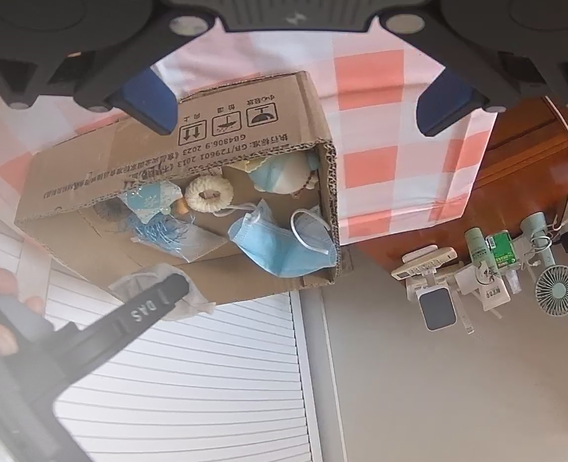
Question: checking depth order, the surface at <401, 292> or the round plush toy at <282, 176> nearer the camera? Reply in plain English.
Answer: The round plush toy at <282, 176> is closer to the camera.

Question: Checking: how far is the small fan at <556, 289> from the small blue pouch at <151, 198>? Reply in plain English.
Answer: About 719 millimeters, straight-line.

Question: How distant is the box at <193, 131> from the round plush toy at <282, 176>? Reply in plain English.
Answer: approx 73 millimeters

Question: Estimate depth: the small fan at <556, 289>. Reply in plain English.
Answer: It's roughly 575 millimeters from the lens.

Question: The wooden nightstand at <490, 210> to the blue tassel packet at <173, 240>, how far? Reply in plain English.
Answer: ~534 millimeters

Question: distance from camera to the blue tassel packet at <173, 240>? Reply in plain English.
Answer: About 371 millimeters.

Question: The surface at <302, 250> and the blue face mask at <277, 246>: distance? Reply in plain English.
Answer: Estimated: 46 millimeters.

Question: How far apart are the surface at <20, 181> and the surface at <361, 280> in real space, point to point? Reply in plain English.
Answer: Somewhere around 926 millimeters.

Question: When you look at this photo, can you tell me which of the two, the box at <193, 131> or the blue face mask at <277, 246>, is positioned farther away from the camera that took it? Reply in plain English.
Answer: I'd go with the blue face mask.

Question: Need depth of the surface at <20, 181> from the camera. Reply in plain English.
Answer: Around 307 millimeters.

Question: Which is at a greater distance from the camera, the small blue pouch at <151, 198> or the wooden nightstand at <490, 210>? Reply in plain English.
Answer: The wooden nightstand, I'd say.

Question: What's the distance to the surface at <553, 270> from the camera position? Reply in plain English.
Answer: Approximately 587 millimeters.

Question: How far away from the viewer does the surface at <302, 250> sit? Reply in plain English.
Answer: Estimated at 361 millimeters.

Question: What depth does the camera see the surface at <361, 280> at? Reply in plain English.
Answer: 1062 millimeters from the camera.

